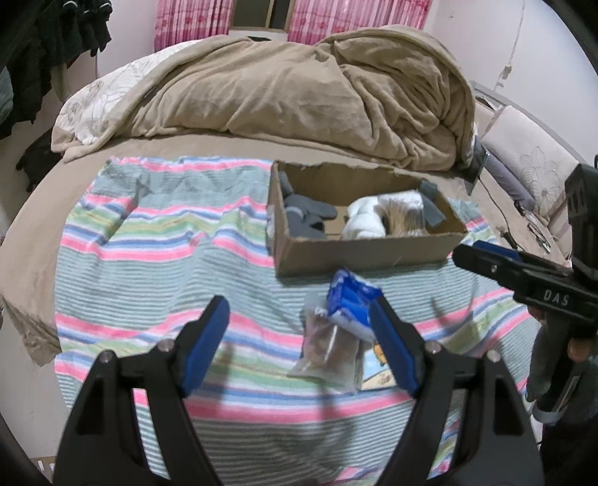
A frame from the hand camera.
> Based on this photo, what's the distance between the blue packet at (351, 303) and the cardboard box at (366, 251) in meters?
0.060
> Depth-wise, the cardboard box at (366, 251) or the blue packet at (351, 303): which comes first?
blue packet
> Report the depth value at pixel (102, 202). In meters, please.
0.222
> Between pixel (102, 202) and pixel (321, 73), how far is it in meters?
0.530
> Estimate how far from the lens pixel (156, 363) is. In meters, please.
0.062
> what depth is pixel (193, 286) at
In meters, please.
0.179
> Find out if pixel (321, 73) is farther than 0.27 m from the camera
yes
